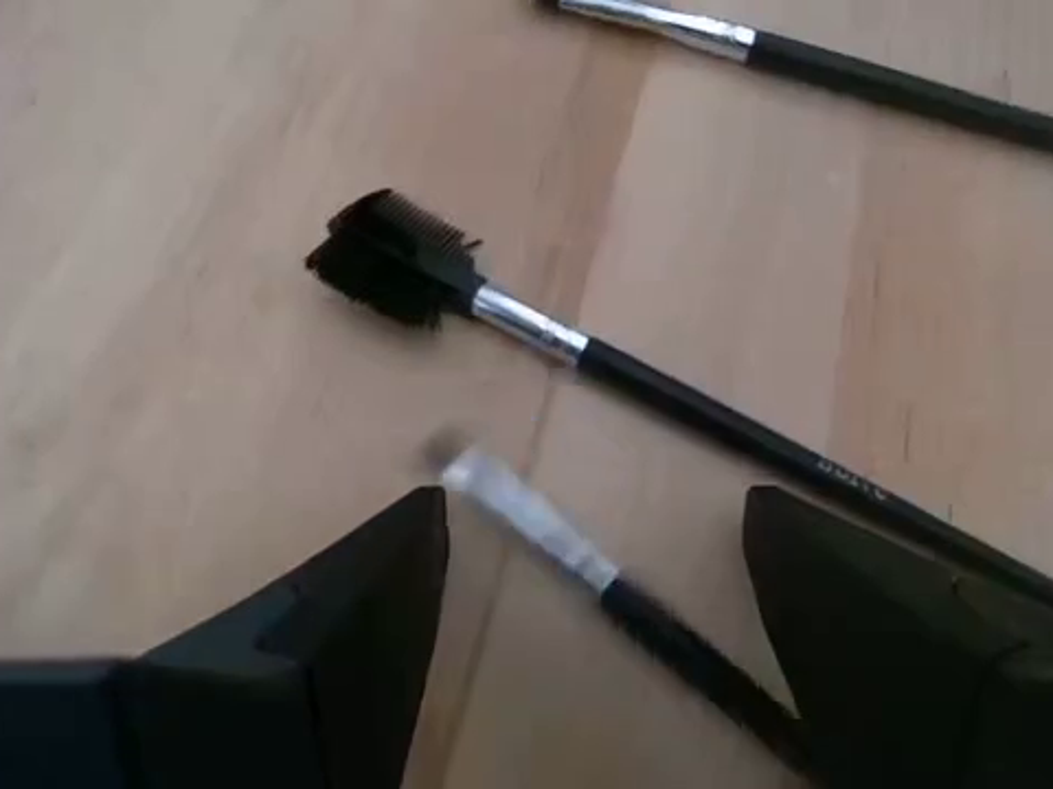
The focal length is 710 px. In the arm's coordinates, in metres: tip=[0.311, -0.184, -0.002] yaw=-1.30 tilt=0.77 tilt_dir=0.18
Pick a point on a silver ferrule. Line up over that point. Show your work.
Silver ferrule: at (529, 522)
Going straight down, the gripper lands at: (593, 538)
Offset right in the image ≈ -0.011 m
Offset up in the image ≈ 0.003 m
Image right, in the arm's axes = (cos(yaw), sin(yaw)) = (cos(-1.30), sin(-1.30)) = (0.267, -0.964)
Image up, in the arm's axes = (-sin(yaw), cos(yaw)) = (0.964, 0.267)
Move = offset right * image right + offset up * image up = -0.011 * (0.267, -0.964) + 0.003 * (0.964, 0.267) = (0.000, 0.011) m
New position = tip + move = (0.311, -0.184) + (0.000, 0.011) = (0.311, -0.173) m
Distance to move = sqrt(0.000^2 + 0.011^2) = 0.011 m
Already lined up (within 0.02 m)? 0.011 < 0.02, so yes
